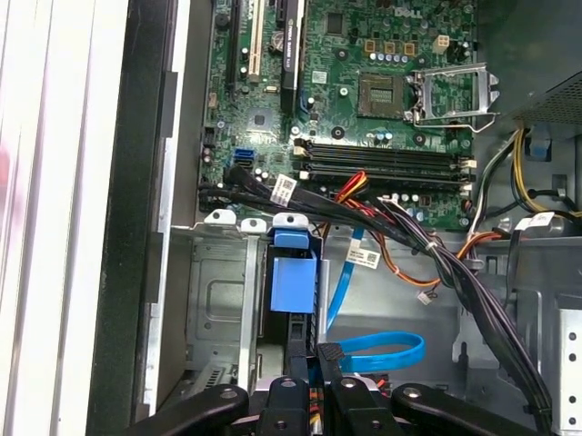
Checking pixel (75, 282) against the disk at (294, 282), the farther from the camera turns out to be pixel (75, 282).
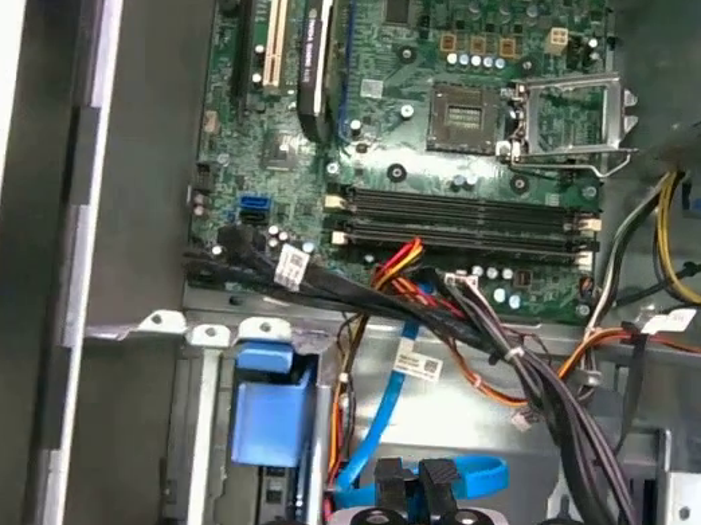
Checking pixel (400, 501) against pixel (235, 384), the farther from the camera turns out to be pixel (235, 384).
